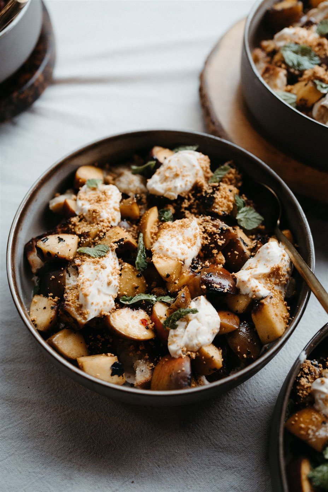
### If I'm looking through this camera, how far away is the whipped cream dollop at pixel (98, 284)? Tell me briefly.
About 0.389m from the camera.

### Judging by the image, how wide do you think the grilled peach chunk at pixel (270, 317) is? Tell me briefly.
About 0.022m across.

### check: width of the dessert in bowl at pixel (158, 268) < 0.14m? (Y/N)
N

